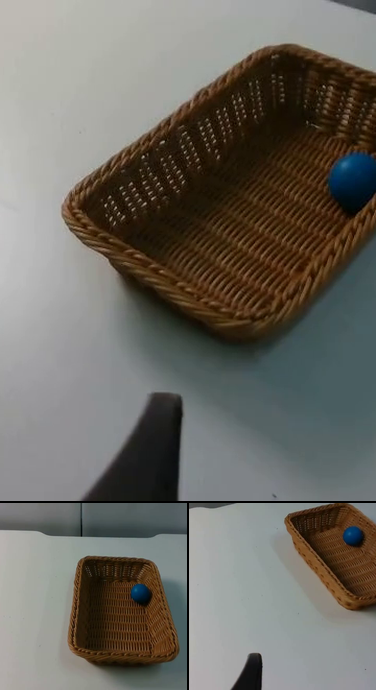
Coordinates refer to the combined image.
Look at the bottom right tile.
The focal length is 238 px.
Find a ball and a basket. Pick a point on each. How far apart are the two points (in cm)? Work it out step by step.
Ball: pixel (353, 535), depth ≈ 59.2 cm
Basket: pixel (314, 565), depth ≈ 53.8 cm
Gap in the image plane ≈ 13.5 cm
Depth gap = 59.2 - 53.8 = 5.4 cm
Distance = sqrt(gap in the image plane^2 + depth gap^2) = sqrt(13.5^2 + 5.4^2) = 14.5 cm
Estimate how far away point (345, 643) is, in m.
0.447
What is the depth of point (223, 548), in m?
0.622
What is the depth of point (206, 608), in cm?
49.9
